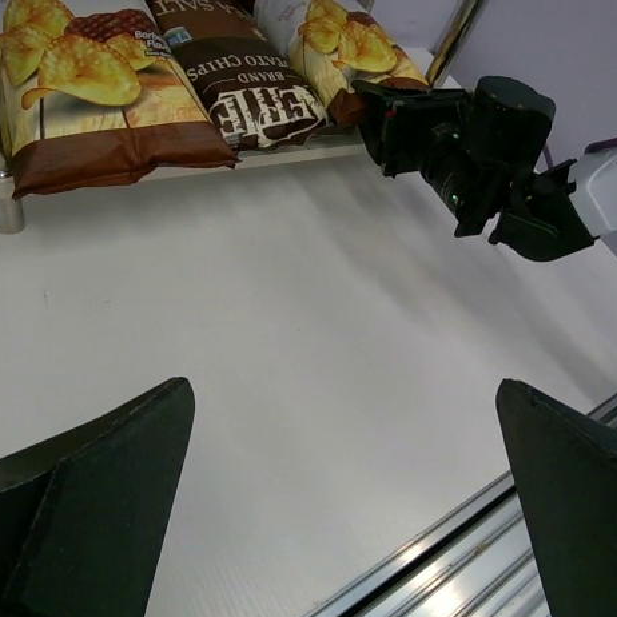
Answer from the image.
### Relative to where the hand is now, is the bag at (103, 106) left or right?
left

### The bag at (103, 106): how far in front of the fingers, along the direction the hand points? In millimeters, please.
310 mm

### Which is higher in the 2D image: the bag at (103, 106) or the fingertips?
the bag at (103, 106)

